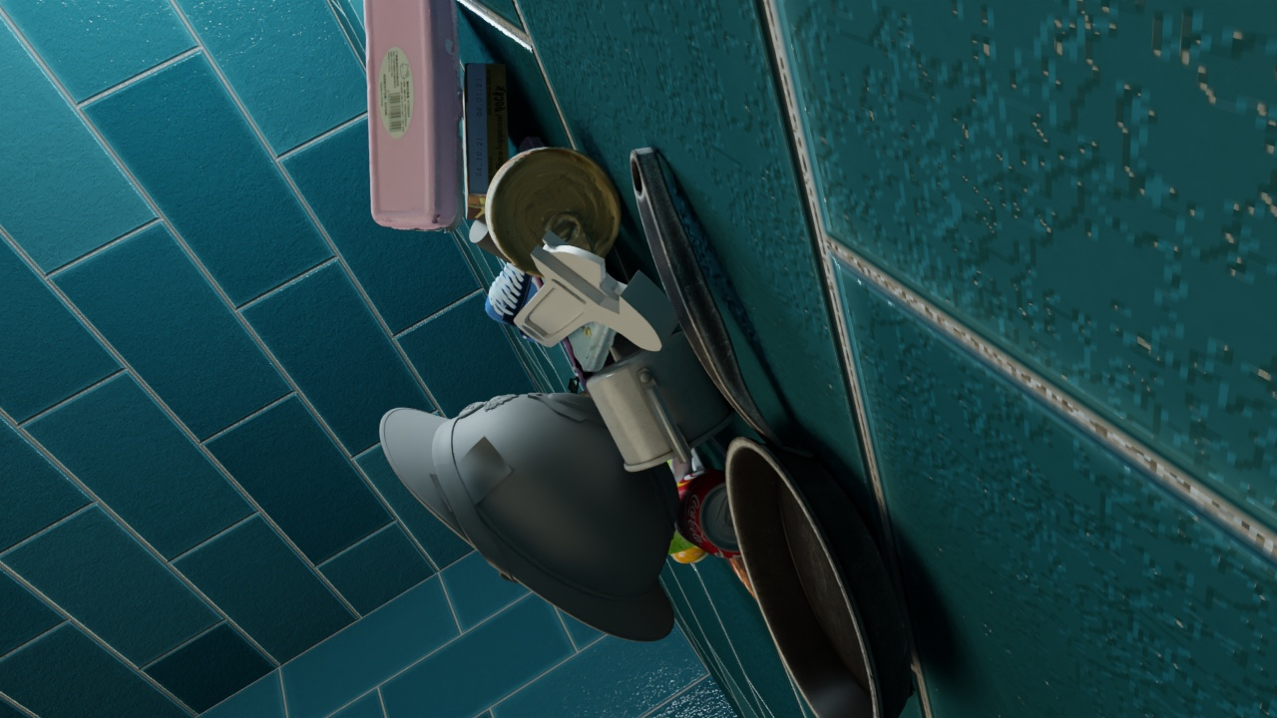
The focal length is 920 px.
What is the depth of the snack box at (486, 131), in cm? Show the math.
Edge pixels: (477, 62), (481, 217)
Real size ~ 13.6 cm
Size in pixels = sqrt((481 - 477)**2 + (217 - 62)**2) = 155 px
Depth = focal length * real size / size in pixels = 920 * 13.6 / 155 = 80.7 cm
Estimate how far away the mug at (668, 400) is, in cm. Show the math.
Edge pixels: (609, 432), (713, 382)
Real size ~ 7.7 cm
Size in pixels = sqrt((713 - 609)**2 + (432 - 382)**2) = 115 px
Depth = focal length * real size / size in pixels = 920 * 7.7 / 115 = 61.6 cm
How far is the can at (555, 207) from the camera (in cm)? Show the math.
Edge pixels: (484, 211), (621, 211)
Real size ~ 9.1 cm
Size in pixels = 621 - 484 = 137 px
Depth = focal length * real size / size in pixels = 920 * 9.1 / 137 = 61.1 cm
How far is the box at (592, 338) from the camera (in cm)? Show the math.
Edge pixels: (518, 146), (599, 370)
Real size ~ 19.1 cm
Size in pixels = sqrt((599 - 518)**2 + (370 - 146)**2) = 238 px
Depth = focal length * real size / size in pixels = 920 * 19.1 / 238 = 73.8 cm
